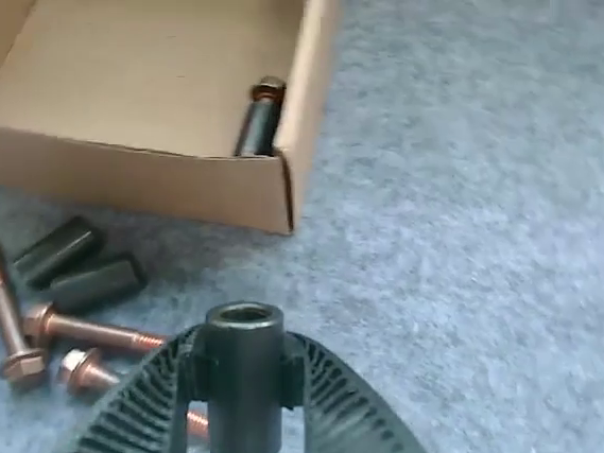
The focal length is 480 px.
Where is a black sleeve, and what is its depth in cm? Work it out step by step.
Position in the image: (243, 382)
Opposite edges: (194, 382), (280, 384)
Size in pixels = sqrt((280 - 194)**2 + (384 - 382)**2) = 86 px
True size ~ 2.1 cm
Depth = focal length * true size / size in pixels = 480 * 2.1 / 86 = 11.7 cm
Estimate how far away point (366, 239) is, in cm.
21.8
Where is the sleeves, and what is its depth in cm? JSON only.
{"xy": [100, 285], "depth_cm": 20.6}
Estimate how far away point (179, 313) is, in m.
0.212
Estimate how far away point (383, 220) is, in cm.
22.1
